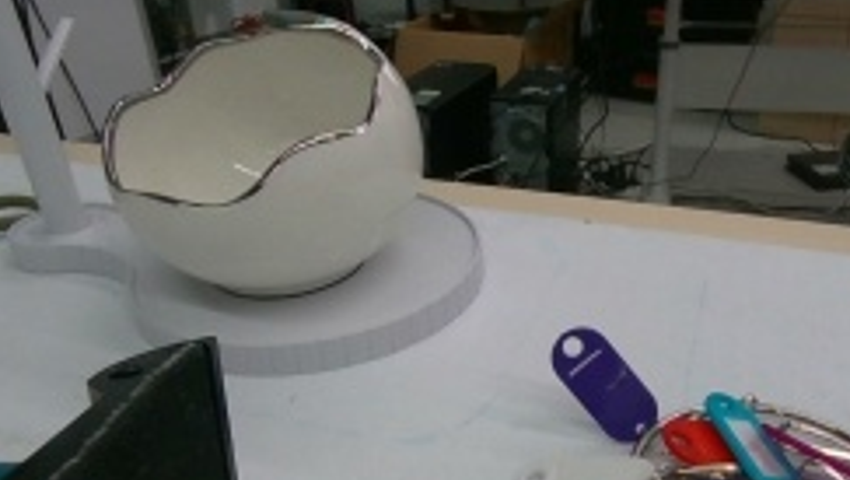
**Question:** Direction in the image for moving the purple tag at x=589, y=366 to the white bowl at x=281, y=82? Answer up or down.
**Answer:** up

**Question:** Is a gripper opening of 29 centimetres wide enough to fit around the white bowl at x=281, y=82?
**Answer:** Yep.

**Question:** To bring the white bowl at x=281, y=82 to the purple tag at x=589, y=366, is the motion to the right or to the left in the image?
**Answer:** right

